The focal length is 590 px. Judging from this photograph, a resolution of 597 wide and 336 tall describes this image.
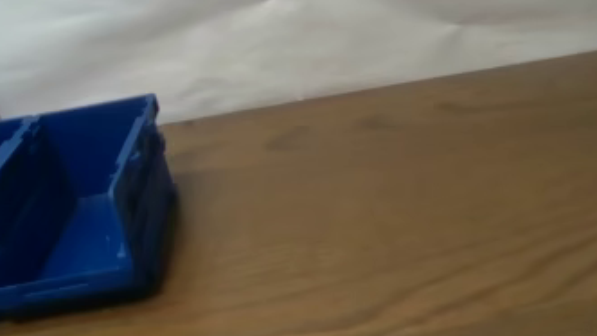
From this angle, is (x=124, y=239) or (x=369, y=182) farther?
(x=369, y=182)

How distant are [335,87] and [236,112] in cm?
10.5

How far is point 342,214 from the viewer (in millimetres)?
431

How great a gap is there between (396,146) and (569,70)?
219 mm

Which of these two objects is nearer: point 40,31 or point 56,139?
point 56,139

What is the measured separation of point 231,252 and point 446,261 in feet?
0.49

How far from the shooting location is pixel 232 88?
59.7 centimetres

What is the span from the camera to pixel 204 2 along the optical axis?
1.818ft

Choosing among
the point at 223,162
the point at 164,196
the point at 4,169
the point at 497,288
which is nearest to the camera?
the point at 497,288

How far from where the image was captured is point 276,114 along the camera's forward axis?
0.60m

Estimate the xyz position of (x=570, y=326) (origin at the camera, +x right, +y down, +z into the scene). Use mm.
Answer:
(147, 85, 305)

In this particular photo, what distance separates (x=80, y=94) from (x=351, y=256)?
0.35m

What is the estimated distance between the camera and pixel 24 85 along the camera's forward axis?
588mm

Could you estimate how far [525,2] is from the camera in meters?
0.57

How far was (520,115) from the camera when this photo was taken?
1.687ft

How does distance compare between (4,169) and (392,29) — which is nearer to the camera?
(4,169)

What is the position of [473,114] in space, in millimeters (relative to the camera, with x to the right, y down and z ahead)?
(162, -50, 531)

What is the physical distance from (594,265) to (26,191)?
384mm

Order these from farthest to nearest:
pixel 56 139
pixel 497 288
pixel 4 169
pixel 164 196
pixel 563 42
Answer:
pixel 563 42
pixel 56 139
pixel 164 196
pixel 4 169
pixel 497 288

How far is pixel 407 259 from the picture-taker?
0.38 meters

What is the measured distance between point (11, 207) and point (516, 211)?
1.131 ft

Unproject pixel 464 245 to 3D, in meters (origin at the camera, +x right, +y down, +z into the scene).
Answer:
(0.109, 0.050, 0.377)

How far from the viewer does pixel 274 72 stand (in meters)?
0.59
